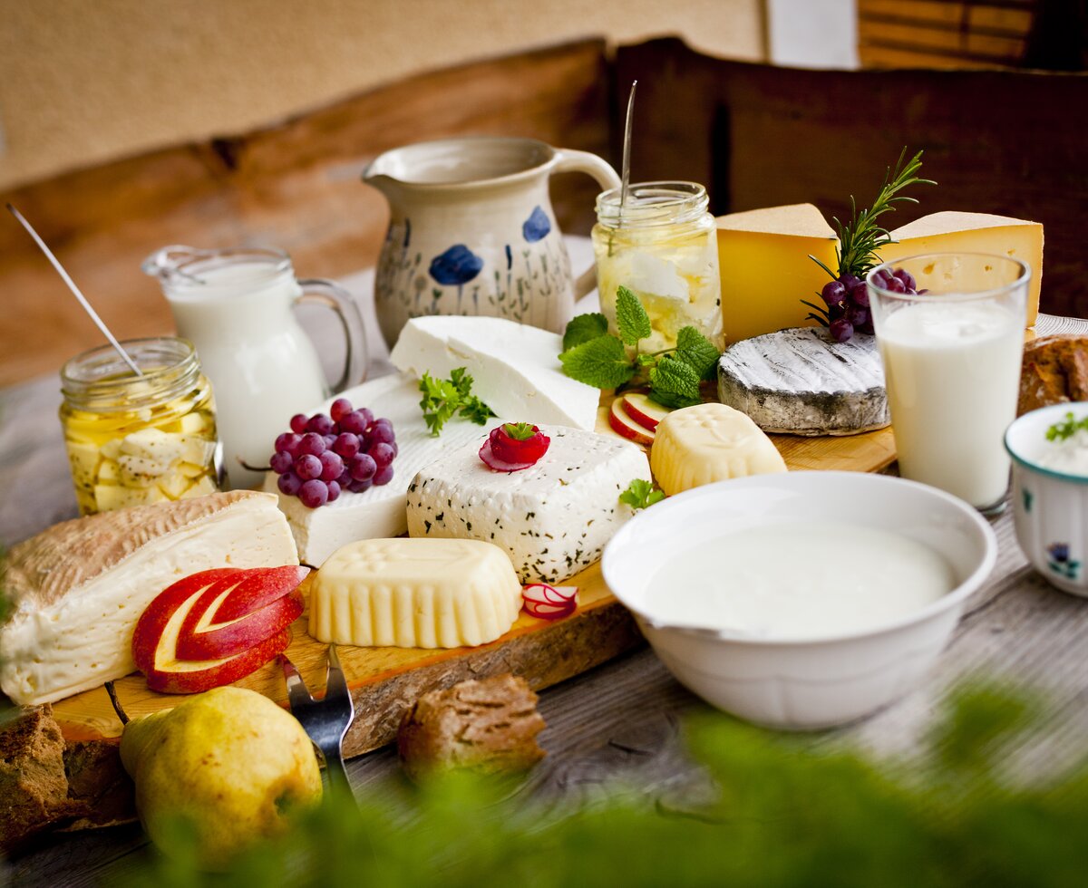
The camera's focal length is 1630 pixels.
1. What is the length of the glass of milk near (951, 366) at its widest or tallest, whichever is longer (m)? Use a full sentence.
The span of the glass of milk near (951, 366) along its longest direction is 0.123 metres.
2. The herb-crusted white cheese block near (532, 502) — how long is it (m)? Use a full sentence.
At its longest, the herb-crusted white cheese block near (532, 502) measures roughly 0.124 metres.
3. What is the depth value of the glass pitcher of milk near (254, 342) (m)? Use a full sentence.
The distance from the camera to the glass pitcher of milk near (254, 342) is 1.016 metres.
